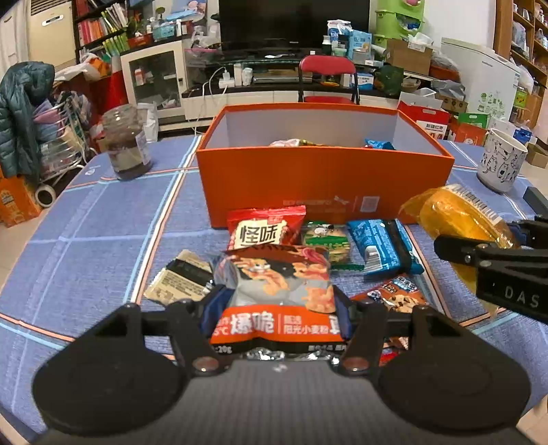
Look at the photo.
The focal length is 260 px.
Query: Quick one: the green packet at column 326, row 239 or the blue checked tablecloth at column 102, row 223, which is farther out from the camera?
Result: blue checked tablecloth
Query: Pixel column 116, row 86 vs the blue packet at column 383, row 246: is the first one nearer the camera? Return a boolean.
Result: false
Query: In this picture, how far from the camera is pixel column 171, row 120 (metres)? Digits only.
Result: 1.483
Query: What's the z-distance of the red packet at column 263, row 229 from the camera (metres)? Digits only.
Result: 0.252
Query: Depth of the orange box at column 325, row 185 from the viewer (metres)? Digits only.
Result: 0.261
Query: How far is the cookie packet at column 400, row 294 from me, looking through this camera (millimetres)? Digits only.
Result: 202
